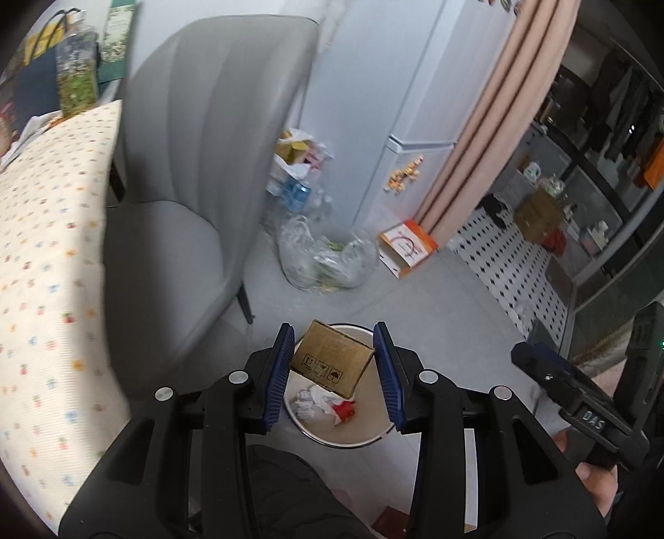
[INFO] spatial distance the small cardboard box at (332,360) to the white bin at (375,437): 15.0 in
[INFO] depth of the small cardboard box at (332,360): 4.3 in
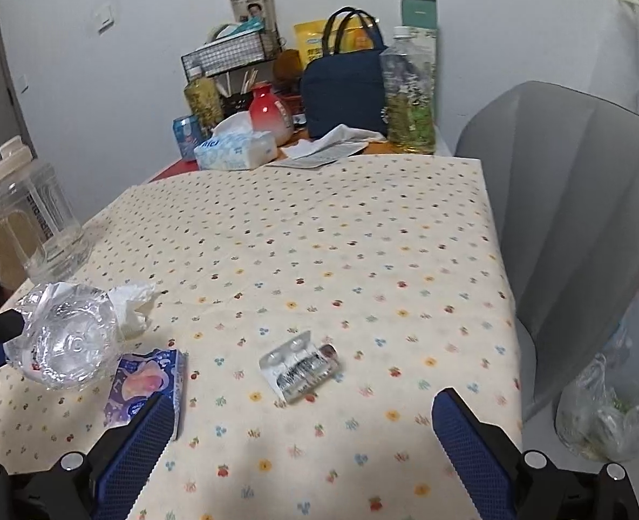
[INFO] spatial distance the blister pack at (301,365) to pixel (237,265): 6.4 in
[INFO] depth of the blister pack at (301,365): 7.8 in
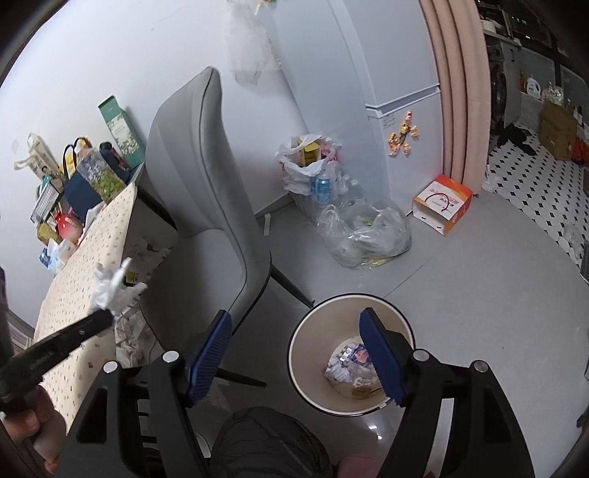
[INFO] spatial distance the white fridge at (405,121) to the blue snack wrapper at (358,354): 30.9 in
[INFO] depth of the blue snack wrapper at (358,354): 21.9 in
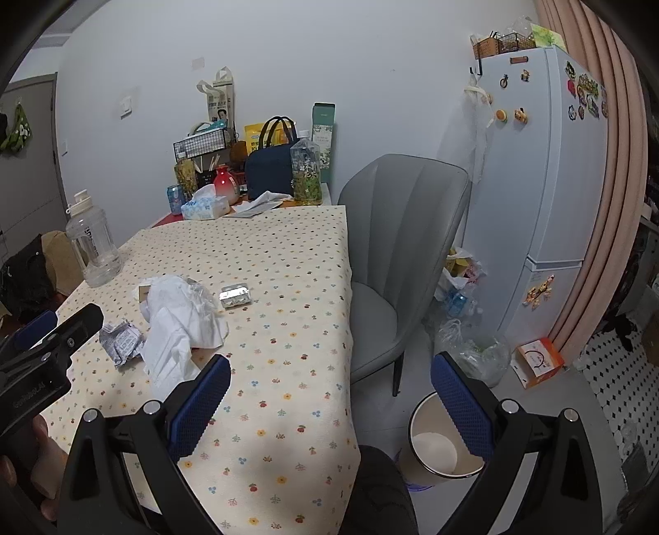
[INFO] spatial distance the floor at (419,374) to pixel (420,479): 24.1 in
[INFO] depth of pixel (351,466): 7.8 in
